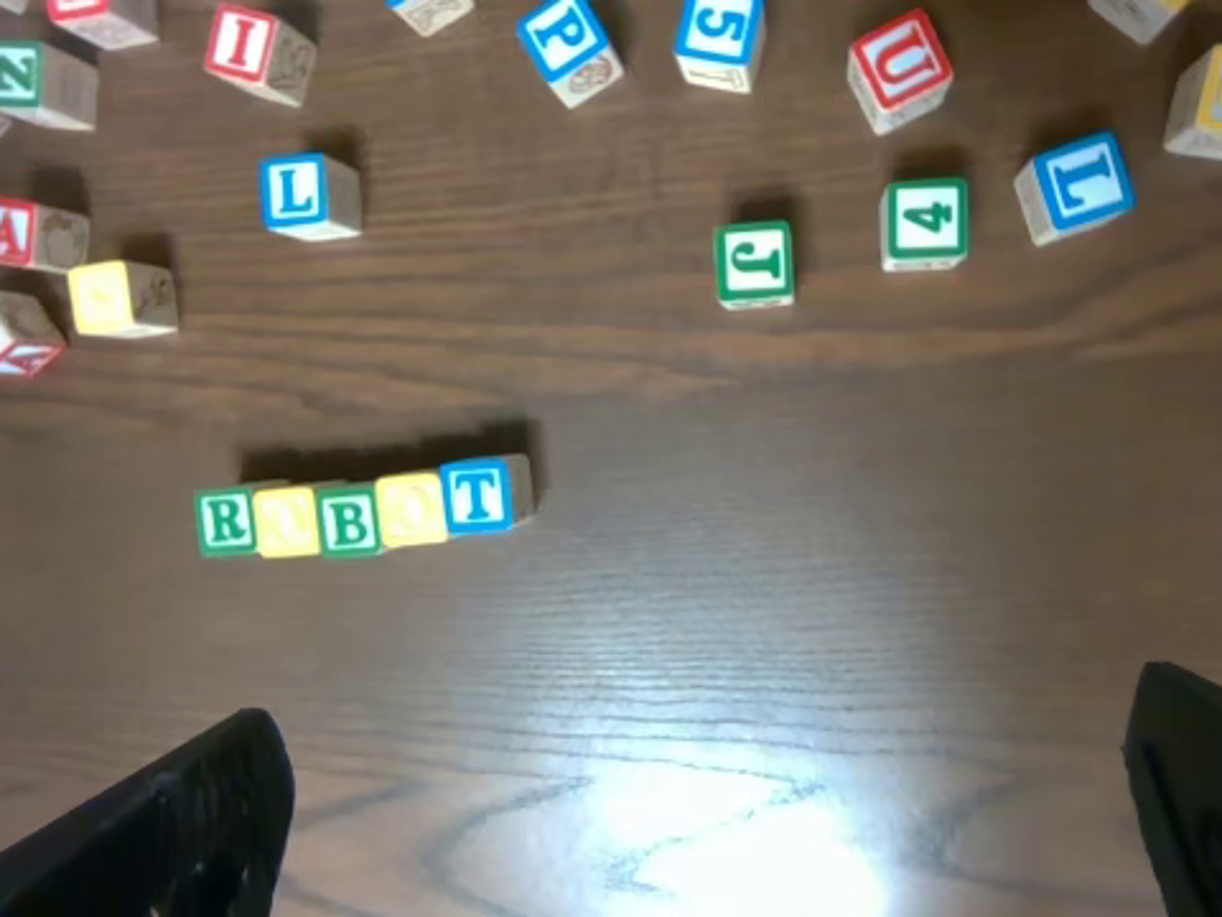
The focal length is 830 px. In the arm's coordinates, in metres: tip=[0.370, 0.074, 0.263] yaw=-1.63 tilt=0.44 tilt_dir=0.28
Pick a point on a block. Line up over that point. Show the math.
Block: pixel (1073, 187)
Spot straight below the gripper: (780, 523)
Offset right in the picture ≈ 0.109 m
Offset up in the picture ≈ 0.133 m
Picture right, in the arm's axes = (cos(yaw), sin(yaw)) = (cos(-1.63), sin(-1.63)) = (-0.059, -0.998)
Picture up, in the arm's axes = (-sin(yaw), cos(yaw)) = (0.998, -0.059)
Move = offset right * picture right + offset up * picture up = 0.109 * (-0.059, -0.998) + 0.133 * (0.998, -0.059) = (0.126, -0.117) m
Goal = tip + move = (0.370, 0.074) + (0.126, -0.117) = (0.496, -0.043) m
Distance to move = sqrt(0.126^2 + (-0.117)^2) = 0.172 m
Lined up before moving (within 0.02 m)? 0.172 >= 0.02, so no
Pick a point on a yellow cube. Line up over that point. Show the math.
Yellow cube: pixel (411, 492)
Spot straight below the gripper: (780, 523)
Offset right in the picture ≈ -0.157 m
Offset up in the picture ≈ 0.013 m
Picture right, in the arm's axes = (cos(yaw), sin(yaw)) = (cos(-1.63), sin(-1.63)) = (-0.059, -0.998)
Picture up, in the arm's axes = (-sin(yaw), cos(yaw)) = (0.998, -0.059)
Move = offset right * picture right + offset up * picture up = -0.157 * (-0.059, -0.998) + 0.013 * (0.998, -0.059) = (0.022, 0.156) m
Goal = tip + move = (0.370, 0.074) + (0.022, 0.156) = (0.392, 0.230) m
Distance to move = sqrt(0.022^2 + 0.156^2) = 0.158 m
Lined up before moving (within 0.02 m)? 0.158 >= 0.02, so no
